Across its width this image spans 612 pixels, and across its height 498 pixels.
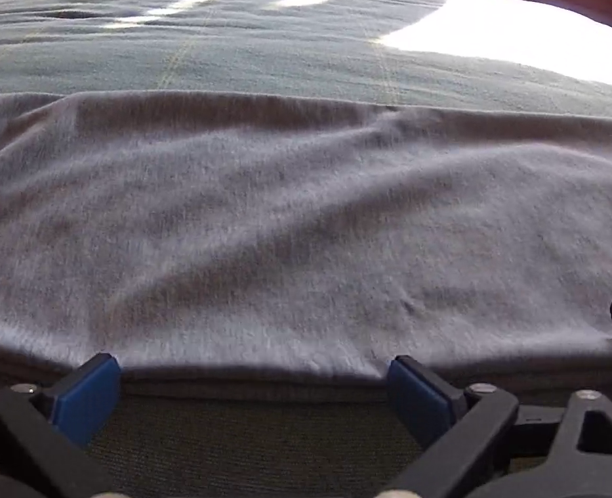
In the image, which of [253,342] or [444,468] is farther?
[253,342]

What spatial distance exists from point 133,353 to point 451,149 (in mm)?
218

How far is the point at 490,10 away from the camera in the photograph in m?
0.60

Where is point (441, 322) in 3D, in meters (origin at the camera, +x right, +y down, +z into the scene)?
(0.054, 0.029, 0.187)

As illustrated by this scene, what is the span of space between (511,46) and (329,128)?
0.34 metres

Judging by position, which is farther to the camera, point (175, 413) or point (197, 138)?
point (197, 138)

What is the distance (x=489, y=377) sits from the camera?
16.9 centimetres

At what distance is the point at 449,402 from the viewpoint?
106mm

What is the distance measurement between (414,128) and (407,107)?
0.86 inches

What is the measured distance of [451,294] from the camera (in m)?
0.20

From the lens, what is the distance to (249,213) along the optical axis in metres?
0.22

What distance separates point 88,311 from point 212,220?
0.222 feet

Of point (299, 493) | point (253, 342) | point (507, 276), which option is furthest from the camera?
point (507, 276)

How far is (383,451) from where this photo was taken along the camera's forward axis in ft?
0.50

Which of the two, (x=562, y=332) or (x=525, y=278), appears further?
(x=525, y=278)

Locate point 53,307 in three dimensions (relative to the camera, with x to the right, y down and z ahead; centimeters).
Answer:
(-9.7, 2.3, 17.0)

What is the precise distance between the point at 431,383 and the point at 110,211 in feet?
0.51

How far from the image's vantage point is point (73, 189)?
0.21 metres

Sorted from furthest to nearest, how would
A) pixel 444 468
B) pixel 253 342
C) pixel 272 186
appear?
pixel 272 186 → pixel 253 342 → pixel 444 468

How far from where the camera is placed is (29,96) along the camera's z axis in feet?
0.81

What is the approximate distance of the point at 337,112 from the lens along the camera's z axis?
28.6 cm

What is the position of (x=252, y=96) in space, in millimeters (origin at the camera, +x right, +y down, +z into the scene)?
(-31, -90, 278)

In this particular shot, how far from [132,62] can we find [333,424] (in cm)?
29.8
